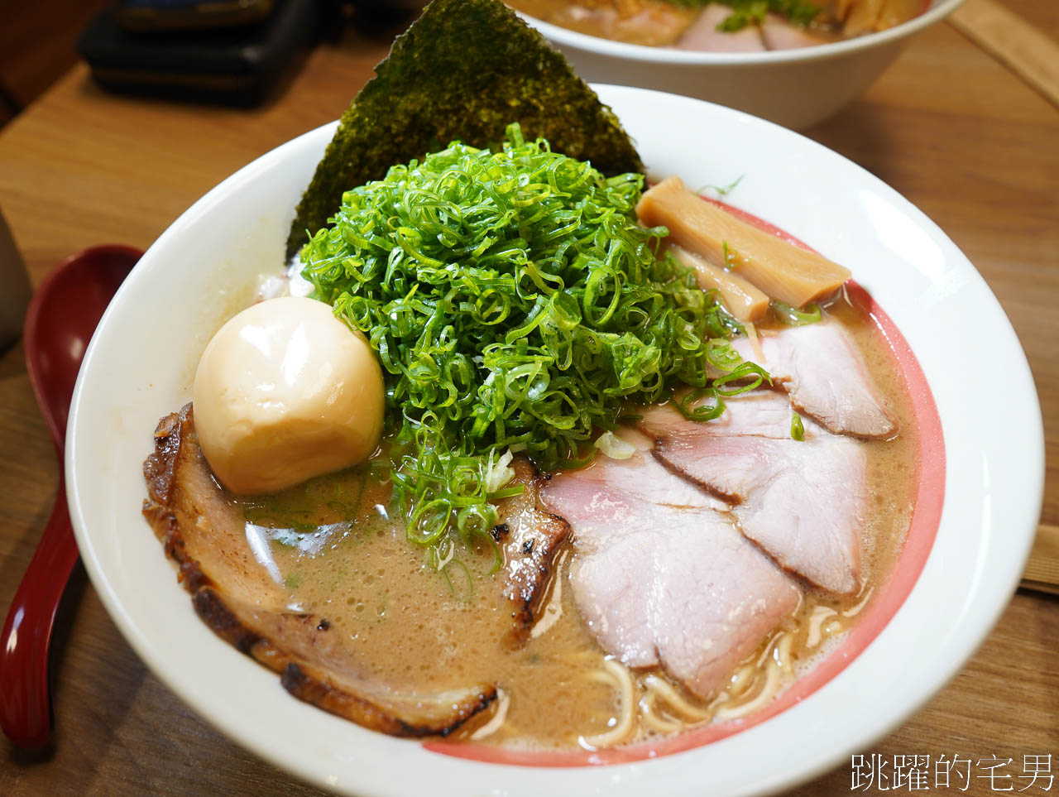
(1) Range to the chashu pork slice at <264, 601>, in centimetres?
Solution: 23.2
(2) Tell me the distance from the viewpoint to the chopped green onion at <509, 319>. In centimetres, please.
Solution: 25.9
(3) What's nearer the camera in this picture, the marinated boiled egg or the spot at pixel <202, 658>?
Solution: spot at pixel <202, 658>
(4) Of the pink pork slice at <666, 573> and the spot at pixel <294, 159>, which has the smaller depth?
Solution: pink pork slice at <666, 573>
(5) How far away does the spot at pixel <707, 164> sit from the point where this was shot, in centimetres?
Solution: 30.4
(6) Tell me the distance from the viewpoint to the spot at pixel <485, 118>. In centimetres, please.
Solution: 30.9
